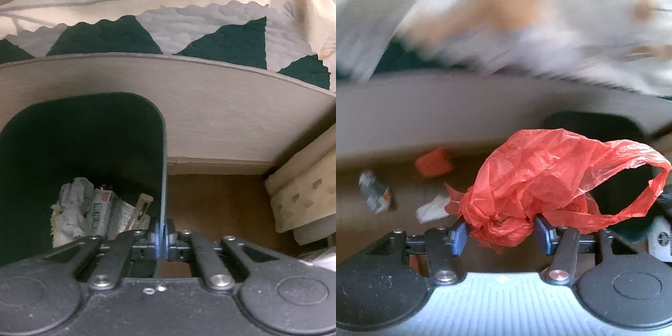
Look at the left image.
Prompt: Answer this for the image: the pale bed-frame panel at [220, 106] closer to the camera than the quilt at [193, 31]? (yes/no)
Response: No

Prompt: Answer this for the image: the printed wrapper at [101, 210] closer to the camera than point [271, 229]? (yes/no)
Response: Yes

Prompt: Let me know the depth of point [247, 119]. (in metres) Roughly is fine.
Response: 0.38m

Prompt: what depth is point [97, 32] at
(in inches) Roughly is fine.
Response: 7in

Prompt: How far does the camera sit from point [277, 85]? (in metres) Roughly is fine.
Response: 0.29m

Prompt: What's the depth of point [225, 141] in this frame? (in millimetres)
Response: 445mm

